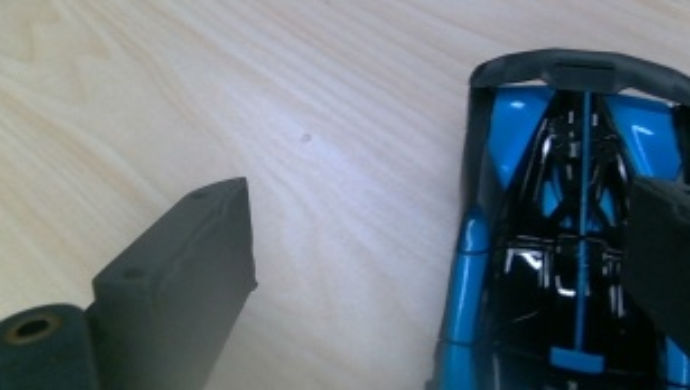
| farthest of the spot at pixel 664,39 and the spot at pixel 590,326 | the spot at pixel 664,39 |
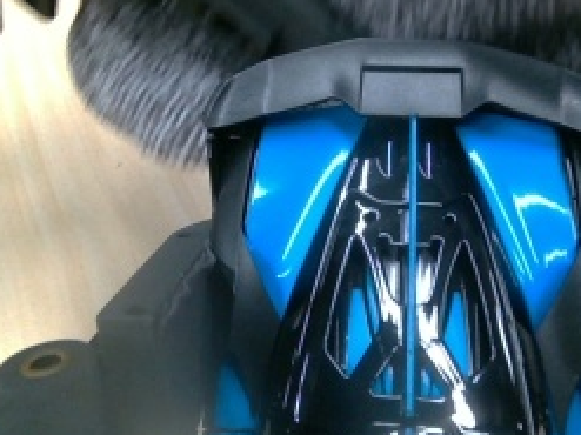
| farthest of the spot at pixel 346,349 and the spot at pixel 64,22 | the spot at pixel 64,22 |
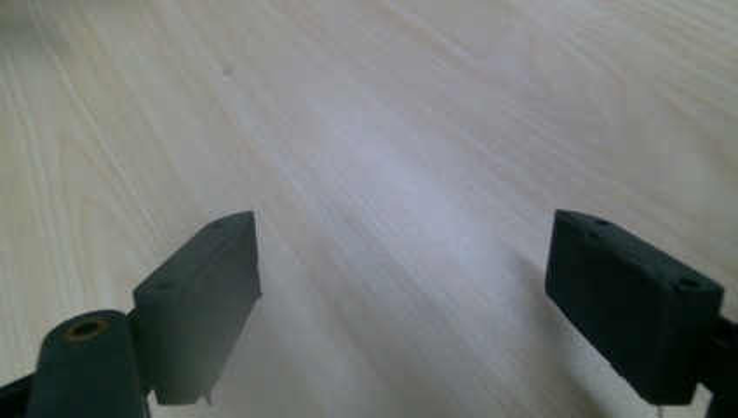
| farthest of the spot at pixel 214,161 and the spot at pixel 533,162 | the spot at pixel 214,161 |
